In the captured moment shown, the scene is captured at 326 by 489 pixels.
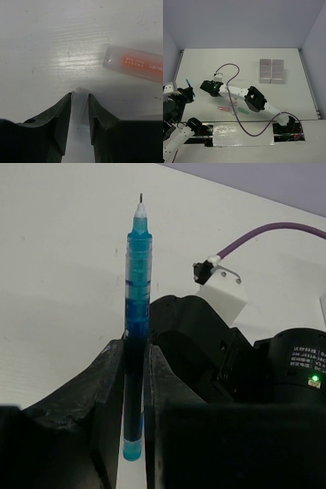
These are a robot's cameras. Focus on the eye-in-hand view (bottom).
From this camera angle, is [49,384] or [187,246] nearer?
[49,384]

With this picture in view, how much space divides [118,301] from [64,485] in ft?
1.515

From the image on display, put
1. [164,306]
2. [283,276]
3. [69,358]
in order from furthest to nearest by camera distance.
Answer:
[283,276] > [69,358] > [164,306]

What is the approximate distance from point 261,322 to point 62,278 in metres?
0.327

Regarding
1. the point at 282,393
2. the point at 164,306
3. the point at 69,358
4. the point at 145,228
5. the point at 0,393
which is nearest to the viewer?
the point at 145,228

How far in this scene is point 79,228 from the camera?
21.51 inches

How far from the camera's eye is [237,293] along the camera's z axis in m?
0.353

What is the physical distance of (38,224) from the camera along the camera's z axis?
52.3cm

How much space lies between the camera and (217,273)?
35.6 centimetres

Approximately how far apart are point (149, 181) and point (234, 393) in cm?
53.3

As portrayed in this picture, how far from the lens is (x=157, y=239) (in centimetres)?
59.6

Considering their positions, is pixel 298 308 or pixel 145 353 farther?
pixel 298 308

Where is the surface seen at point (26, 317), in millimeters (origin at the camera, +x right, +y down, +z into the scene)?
(-178, -12, 445)

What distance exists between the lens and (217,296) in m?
0.347

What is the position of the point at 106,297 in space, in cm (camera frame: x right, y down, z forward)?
(-8.3, -4.1, 50.2)

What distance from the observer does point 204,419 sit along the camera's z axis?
35 millimetres

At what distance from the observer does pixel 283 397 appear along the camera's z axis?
0.735ft

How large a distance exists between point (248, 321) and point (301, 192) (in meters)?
0.378

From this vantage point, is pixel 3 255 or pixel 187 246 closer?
pixel 3 255

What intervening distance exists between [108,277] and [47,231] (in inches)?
4.74

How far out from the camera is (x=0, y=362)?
407 millimetres

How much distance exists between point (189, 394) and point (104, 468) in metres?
0.031

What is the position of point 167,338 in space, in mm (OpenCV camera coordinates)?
(3, 8, 241)
